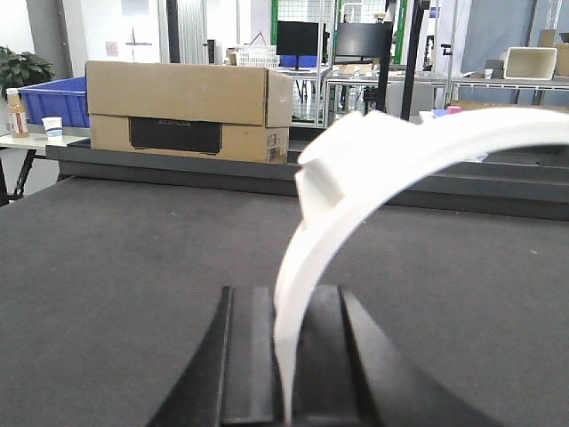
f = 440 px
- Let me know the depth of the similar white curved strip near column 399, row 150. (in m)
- About 0.089 metres.
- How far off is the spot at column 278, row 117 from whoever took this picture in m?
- About 1.094 metres.
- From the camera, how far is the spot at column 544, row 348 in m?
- About 0.542 metres.
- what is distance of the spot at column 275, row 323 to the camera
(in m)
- About 0.093 metres.
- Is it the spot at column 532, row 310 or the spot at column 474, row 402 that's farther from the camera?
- The spot at column 532, row 310.
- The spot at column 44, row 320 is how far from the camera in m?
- About 0.582 metres.
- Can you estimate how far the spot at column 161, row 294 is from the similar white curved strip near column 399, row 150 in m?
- About 0.609 metres.
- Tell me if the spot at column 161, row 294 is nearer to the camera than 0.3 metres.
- No.
